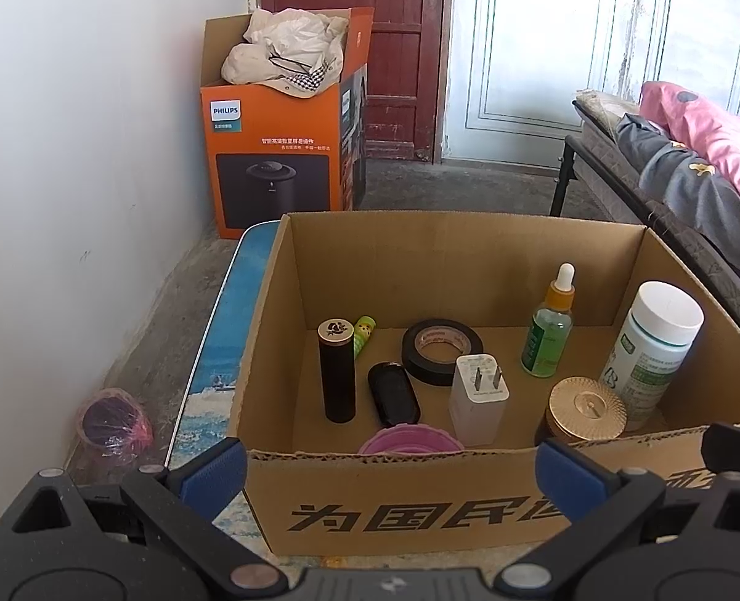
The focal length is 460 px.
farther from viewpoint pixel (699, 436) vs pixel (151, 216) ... pixel (151, 216)
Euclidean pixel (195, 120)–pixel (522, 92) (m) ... 1.40
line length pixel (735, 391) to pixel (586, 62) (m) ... 2.03
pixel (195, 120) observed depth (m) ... 1.37
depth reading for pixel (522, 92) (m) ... 1.86
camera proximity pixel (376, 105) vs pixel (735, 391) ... pixel (735, 391)
